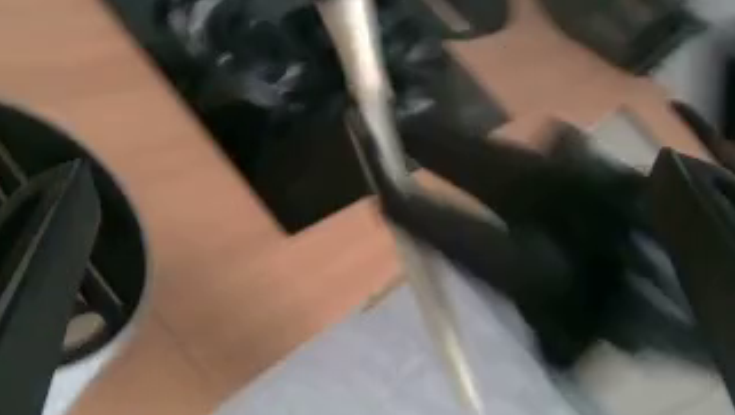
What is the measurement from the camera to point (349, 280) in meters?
0.782

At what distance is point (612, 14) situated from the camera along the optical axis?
1711 mm

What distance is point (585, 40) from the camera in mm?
1762

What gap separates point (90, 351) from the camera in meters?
0.274

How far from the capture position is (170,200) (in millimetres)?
656

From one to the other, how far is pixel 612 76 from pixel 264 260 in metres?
1.266

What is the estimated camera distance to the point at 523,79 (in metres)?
1.330

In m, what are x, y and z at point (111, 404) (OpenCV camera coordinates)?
(-0.175, 0.134, 0.495)

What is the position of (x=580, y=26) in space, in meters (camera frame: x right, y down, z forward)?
(0.484, -0.414, 1.740)

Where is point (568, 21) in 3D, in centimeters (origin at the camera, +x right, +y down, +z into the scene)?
(45.4, -42.2, 172.5)

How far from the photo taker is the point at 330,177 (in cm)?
85.9

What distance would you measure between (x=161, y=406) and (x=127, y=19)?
1.455 feet

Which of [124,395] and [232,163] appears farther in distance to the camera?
[232,163]

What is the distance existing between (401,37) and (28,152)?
672 mm

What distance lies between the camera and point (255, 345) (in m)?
0.626

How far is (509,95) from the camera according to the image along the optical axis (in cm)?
124.1

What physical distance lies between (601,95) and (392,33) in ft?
2.591

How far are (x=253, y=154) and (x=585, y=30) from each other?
3.899ft
